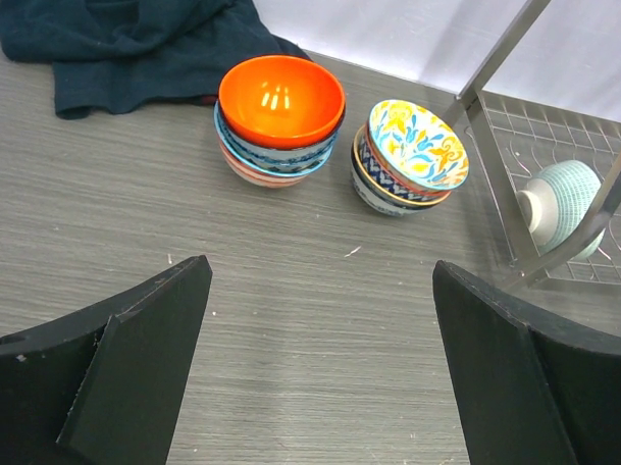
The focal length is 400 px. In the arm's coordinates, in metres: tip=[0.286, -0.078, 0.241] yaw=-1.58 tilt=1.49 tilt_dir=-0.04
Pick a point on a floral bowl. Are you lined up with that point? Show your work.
Floral bowl: pixel (415, 146)
Where the gripper would land, going straight down: (240, 391)
Offset right in the image ~ 0.162 m
Offset up in the image ~ 0.267 m
Image right, in the arm's axes = (cos(yaw), sin(yaw)) = (cos(-1.58), sin(-1.58)) = (-0.009, -1.000)
Image up, in the arm's axes = (-sin(yaw), cos(yaw)) = (1.000, -0.009)
Move = offset right * image right + offset up * image up = 0.162 * (-0.009, -1.000) + 0.267 * (1.000, -0.009) = (0.266, -0.164) m
New position = tip + move = (0.286, -0.078) + (0.266, -0.164) = (0.552, -0.242) m
Distance to move = sqrt(0.266**2 + (-0.164)**2) = 0.312 m
Lined up (within 0.02 m)? 0.312 >= 0.02, so no
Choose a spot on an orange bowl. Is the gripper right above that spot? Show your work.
Orange bowl: pixel (281, 102)
Where the gripper would land, going straight down: (240, 391)
Offset right in the image ~ -0.004 m
Offset up in the image ~ 0.243 m
Image right, in the arm's axes = (cos(yaw), sin(yaw)) = (cos(-1.58), sin(-1.58)) = (-0.009, -1.000)
Image up, in the arm's axes = (-sin(yaw), cos(yaw)) = (1.000, -0.009)
Move = offset right * image right + offset up * image up = -0.004 * (-0.009, -1.000) + 0.243 * (1.000, -0.009) = (0.243, 0.002) m
New position = tip + move = (0.286, -0.078) + (0.243, 0.002) = (0.529, -0.076) m
Distance to move = sqrt(0.243**2 + 0.002**2) = 0.243 m
Lined up (within 0.02 m)? 0.243 >= 0.02, so no
